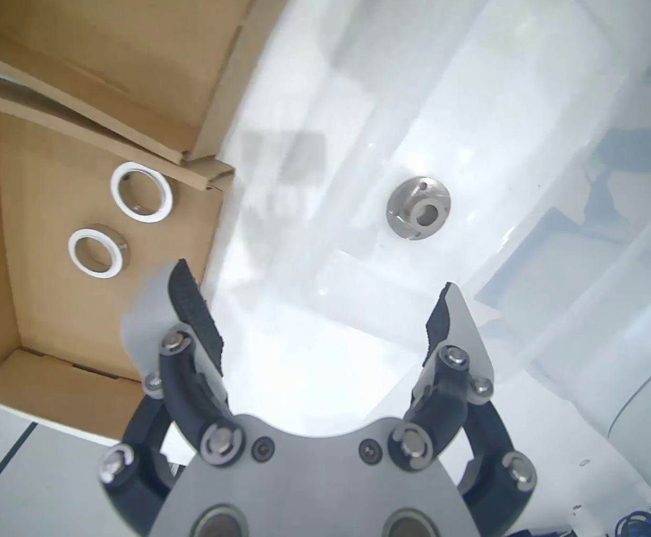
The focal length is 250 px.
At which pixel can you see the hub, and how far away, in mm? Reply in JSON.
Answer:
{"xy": [418, 206], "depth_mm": 210}

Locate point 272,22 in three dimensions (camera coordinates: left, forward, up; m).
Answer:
(0.034, 0.154, 0.158)

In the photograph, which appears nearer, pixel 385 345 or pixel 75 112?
pixel 75 112

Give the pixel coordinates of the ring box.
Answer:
(50, 166)

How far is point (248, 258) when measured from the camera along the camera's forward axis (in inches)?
9.77

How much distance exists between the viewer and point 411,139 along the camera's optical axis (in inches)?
8.27

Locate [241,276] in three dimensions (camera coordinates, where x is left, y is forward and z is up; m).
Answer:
(0.087, 0.256, -0.008)

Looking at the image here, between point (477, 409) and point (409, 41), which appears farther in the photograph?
point (409, 41)

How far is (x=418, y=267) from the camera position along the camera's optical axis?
266 mm

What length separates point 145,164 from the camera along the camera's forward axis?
0.14 meters

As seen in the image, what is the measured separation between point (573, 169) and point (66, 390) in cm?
59.1

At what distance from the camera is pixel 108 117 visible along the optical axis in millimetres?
129

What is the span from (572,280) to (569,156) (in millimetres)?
147

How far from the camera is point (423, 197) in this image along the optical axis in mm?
211

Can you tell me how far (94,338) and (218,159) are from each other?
26.1 cm

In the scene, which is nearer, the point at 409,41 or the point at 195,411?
the point at 195,411

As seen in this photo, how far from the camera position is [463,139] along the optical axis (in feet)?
0.70

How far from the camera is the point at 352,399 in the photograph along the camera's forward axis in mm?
359

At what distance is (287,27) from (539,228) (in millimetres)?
288
